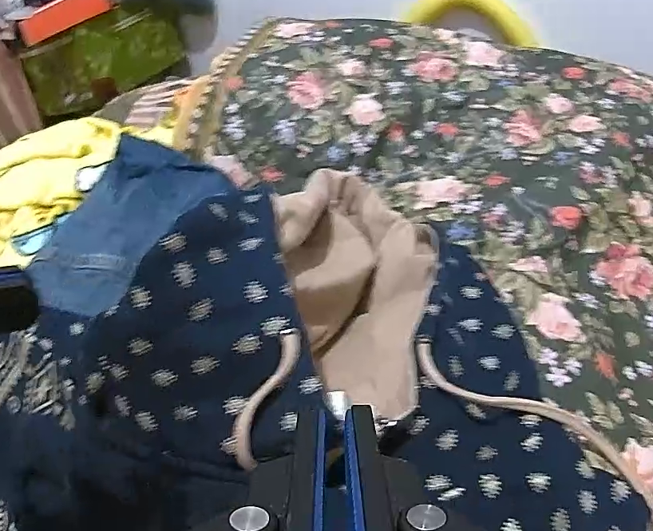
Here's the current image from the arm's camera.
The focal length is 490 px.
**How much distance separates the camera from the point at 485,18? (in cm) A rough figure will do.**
Roughly 115 cm.

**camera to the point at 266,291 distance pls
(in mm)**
266 mm from the camera.

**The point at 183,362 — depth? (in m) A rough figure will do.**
The point at 183,362 sits about 0.25 m away.

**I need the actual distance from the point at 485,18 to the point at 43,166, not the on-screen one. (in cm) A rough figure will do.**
Straight line: 113 cm.

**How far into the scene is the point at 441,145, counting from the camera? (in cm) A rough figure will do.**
Roughly 53 cm.

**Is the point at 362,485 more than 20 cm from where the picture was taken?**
No.

